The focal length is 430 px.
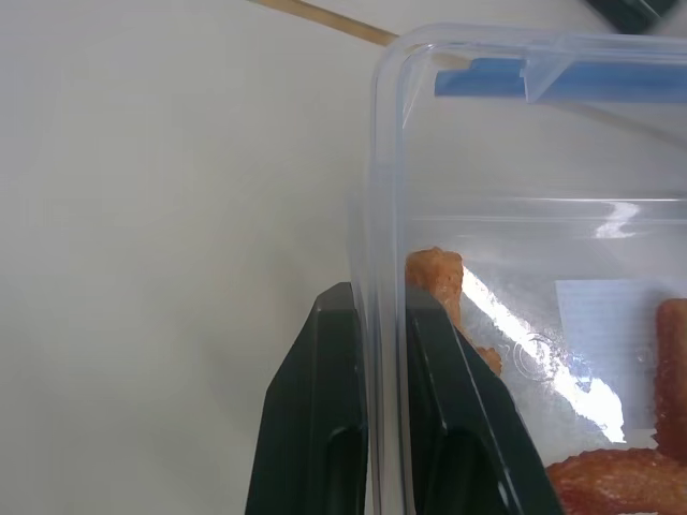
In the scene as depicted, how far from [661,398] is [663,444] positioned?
1.2cm

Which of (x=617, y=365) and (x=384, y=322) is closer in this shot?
(x=384, y=322)

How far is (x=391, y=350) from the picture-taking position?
7.4 centimetres

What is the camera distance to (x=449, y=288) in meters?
0.103

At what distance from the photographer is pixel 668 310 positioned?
0.119 m

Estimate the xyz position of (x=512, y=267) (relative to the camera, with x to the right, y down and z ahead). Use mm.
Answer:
(50, 3, 125)

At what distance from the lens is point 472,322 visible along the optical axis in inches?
4.78

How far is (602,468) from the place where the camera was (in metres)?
0.101

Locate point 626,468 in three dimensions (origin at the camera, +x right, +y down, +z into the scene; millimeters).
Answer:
(68, 51, 100)

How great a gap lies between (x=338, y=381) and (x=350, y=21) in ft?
0.659

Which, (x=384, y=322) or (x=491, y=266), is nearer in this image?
(x=384, y=322)

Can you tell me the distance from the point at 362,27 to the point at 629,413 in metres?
0.197

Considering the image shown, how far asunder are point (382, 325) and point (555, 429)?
75mm

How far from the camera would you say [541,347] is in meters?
0.121

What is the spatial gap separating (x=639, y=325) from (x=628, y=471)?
0.145ft

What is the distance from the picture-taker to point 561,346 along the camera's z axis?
121mm

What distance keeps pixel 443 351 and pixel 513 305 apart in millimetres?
64

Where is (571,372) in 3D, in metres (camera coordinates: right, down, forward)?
(0.065, 0.033, 0.120)

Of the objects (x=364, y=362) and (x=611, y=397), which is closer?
(x=364, y=362)

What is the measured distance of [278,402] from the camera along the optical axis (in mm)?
63

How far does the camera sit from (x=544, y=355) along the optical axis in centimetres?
12.1
